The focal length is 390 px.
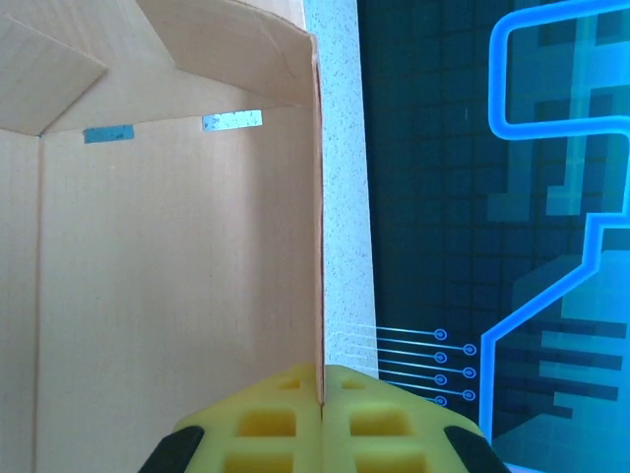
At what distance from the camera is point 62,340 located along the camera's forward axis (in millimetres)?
132

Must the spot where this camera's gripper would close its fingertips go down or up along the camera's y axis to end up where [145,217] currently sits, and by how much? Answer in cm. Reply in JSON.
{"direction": "up", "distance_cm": 4.2}

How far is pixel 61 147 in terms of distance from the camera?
5.28 inches

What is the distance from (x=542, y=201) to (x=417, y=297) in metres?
0.197

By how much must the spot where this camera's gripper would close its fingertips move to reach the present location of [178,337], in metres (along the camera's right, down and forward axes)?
(-0.047, -0.003, 0.033)

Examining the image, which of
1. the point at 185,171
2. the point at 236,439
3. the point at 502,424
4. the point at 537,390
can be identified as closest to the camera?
the point at 236,439

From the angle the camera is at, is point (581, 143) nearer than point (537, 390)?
Yes

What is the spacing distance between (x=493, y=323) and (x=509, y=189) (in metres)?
0.177

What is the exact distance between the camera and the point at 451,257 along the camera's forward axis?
50.3cm

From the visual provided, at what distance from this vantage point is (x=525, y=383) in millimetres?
510

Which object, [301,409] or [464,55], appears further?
[464,55]

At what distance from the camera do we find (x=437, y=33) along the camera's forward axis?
0.439 metres

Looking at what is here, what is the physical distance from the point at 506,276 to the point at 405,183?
17.3cm

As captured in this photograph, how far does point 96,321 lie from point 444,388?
1.757 ft

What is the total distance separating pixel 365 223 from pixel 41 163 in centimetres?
38.9

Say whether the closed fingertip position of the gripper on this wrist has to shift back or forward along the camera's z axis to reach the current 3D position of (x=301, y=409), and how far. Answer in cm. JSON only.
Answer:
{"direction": "back", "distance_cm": 2.4}

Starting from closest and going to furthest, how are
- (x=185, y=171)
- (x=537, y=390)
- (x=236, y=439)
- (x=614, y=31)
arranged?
(x=236, y=439) → (x=185, y=171) → (x=614, y=31) → (x=537, y=390)

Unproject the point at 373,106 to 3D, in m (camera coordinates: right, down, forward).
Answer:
(0.073, -0.170, 0.489)

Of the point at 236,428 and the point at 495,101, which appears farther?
the point at 495,101

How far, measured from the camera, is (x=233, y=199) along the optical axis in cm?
12.2

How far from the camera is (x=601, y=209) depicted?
1.389 ft

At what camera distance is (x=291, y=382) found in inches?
3.17

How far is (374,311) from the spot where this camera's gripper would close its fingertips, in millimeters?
457

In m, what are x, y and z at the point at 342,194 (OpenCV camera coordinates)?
(0.027, -0.049, 0.415)

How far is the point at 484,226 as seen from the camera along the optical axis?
47.7 cm

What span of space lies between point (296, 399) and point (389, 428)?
1.8cm

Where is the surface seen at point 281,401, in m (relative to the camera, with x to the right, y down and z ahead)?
(-0.007, 0.030, 0.072)
